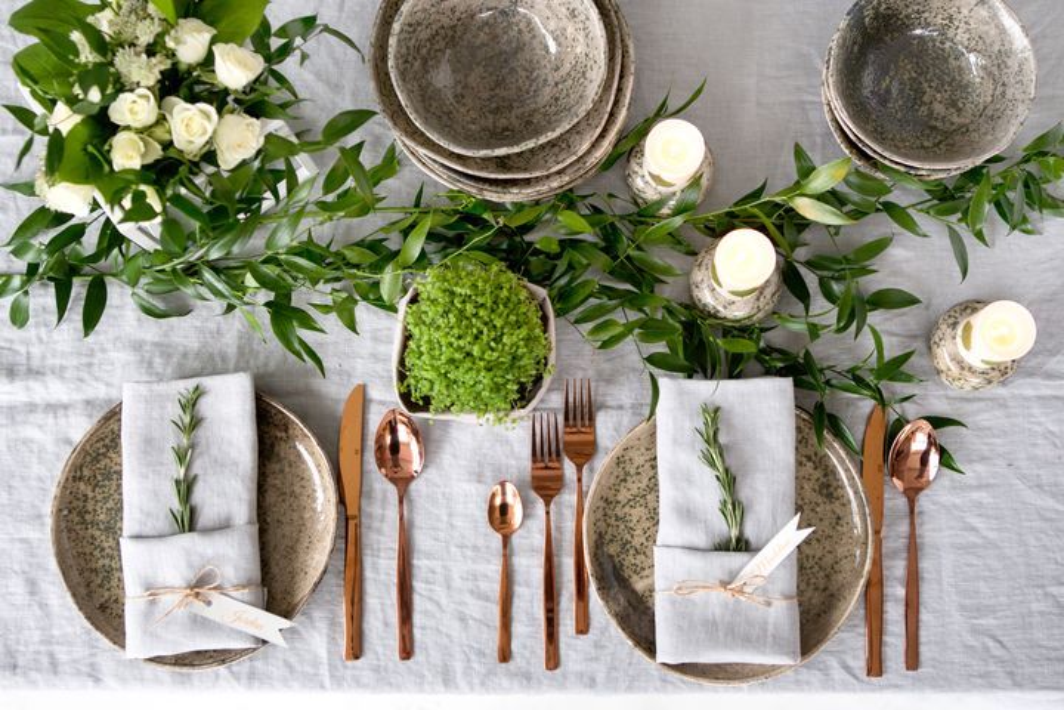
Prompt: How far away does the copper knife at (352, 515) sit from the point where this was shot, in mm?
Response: approximately 1044 mm

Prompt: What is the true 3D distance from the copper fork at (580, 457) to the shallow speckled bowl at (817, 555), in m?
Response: approximately 0.214 m

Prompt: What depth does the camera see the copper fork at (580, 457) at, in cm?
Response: approximately 104.9 cm

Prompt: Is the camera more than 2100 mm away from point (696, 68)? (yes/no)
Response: no

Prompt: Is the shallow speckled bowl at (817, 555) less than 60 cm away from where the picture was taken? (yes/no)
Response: no

